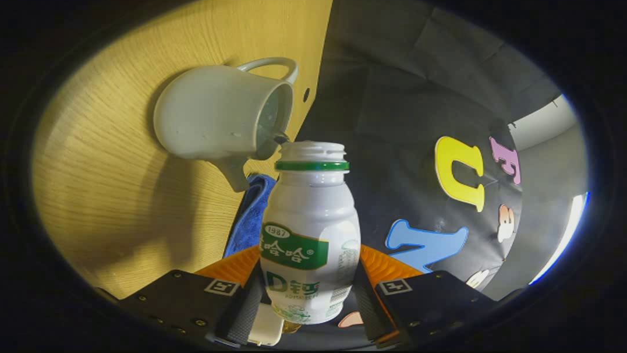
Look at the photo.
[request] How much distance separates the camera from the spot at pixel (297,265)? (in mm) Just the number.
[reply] 81
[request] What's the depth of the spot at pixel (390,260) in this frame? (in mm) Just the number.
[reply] 103
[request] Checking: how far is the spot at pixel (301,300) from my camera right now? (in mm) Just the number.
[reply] 85
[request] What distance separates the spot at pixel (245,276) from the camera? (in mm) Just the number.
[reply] 81
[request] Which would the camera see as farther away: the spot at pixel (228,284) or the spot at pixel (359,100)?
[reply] spot at pixel (359,100)
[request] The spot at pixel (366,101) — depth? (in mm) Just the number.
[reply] 528
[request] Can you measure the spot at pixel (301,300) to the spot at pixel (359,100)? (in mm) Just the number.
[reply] 612
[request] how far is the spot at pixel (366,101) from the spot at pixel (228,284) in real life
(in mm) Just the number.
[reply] 627
